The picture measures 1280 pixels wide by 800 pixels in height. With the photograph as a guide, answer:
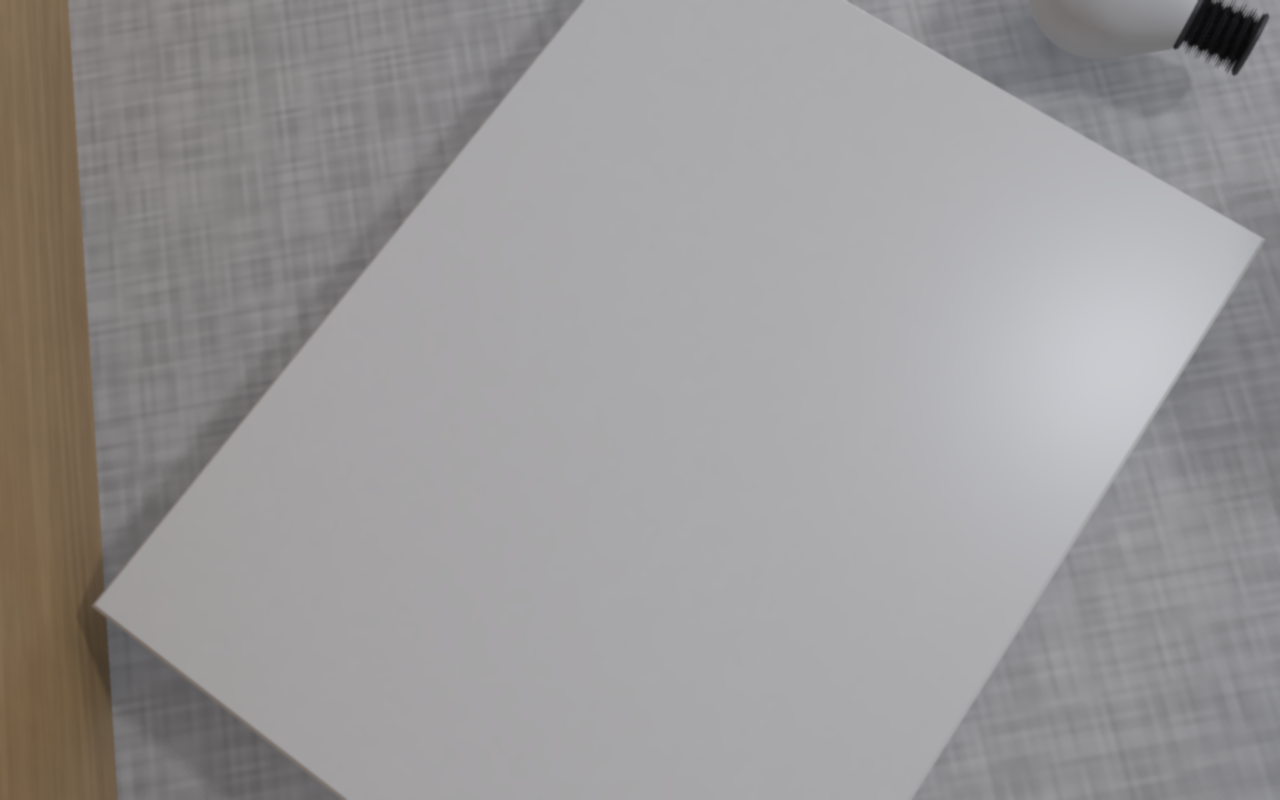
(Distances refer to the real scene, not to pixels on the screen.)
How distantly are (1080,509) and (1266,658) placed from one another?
0.195 feet

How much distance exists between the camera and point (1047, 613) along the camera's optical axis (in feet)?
1.117

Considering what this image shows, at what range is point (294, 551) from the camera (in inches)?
12.91

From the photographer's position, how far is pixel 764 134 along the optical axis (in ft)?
1.163

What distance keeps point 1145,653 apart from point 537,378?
154 mm

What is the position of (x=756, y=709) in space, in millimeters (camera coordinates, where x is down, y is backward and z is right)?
(66, -313, 25)

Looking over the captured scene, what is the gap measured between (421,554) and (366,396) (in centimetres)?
4.0

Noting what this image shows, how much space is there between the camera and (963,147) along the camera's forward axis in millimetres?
351

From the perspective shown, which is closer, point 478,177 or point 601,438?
point 601,438

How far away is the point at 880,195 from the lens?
34.8cm

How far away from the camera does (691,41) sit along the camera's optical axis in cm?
36.3

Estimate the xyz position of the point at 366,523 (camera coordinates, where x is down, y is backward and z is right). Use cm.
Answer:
(2.8, -32.9, -6.1)

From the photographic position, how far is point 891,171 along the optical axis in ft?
1.148

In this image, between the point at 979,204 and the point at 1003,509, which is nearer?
the point at 1003,509

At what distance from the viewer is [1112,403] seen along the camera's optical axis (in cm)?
33.0

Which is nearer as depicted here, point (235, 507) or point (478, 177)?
point (235, 507)

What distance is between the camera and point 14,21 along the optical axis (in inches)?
14.20

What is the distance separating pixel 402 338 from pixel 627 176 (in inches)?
2.62

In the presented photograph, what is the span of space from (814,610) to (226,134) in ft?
0.658

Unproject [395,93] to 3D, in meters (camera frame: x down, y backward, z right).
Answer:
(-0.082, -0.390, -0.065)

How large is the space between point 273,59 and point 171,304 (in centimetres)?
7.4
